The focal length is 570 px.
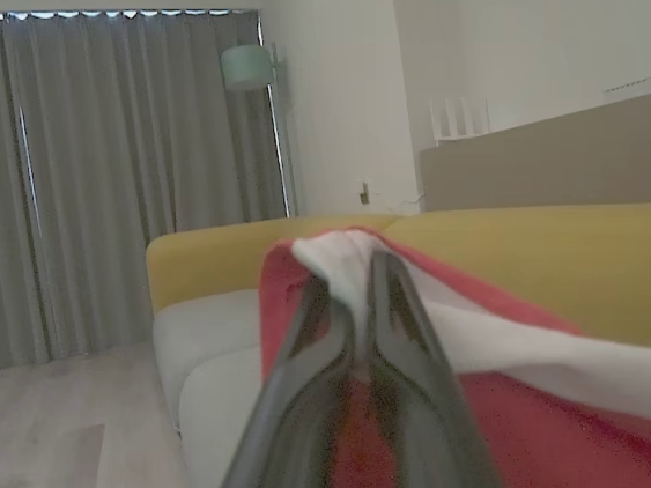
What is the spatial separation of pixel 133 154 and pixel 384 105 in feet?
6.713

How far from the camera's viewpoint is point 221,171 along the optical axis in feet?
12.551

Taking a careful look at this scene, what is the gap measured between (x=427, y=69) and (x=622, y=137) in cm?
102.3

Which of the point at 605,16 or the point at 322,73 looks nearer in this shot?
the point at 605,16

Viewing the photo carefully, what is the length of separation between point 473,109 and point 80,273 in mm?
2657

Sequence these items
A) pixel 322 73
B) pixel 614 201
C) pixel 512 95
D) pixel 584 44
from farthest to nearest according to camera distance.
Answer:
1. pixel 322 73
2. pixel 512 95
3. pixel 584 44
4. pixel 614 201

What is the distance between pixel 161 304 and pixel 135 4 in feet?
6.681

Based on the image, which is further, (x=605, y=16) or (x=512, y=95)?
(x=512, y=95)

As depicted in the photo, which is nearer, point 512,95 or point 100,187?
point 512,95

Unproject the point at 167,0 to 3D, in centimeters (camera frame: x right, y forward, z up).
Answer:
(-103.6, 368.6, 160.0)

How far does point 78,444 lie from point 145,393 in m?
0.519

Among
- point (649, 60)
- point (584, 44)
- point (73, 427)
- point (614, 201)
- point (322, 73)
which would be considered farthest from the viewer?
point (322, 73)

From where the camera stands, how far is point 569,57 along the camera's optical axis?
5.376ft

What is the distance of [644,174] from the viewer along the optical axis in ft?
3.653

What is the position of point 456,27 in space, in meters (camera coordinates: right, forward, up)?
(0.495, 2.081, 0.823)

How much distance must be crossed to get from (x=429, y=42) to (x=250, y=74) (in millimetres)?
1491

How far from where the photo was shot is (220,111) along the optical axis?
150.32 inches

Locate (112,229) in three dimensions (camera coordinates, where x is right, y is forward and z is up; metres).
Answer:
(-1.339, 3.632, 0.094)

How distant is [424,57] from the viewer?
2.045m

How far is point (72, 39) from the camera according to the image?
353.8cm

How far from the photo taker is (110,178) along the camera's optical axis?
3.619 m

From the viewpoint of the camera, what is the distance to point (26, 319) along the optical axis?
137.53 inches

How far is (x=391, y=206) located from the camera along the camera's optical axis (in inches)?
90.78
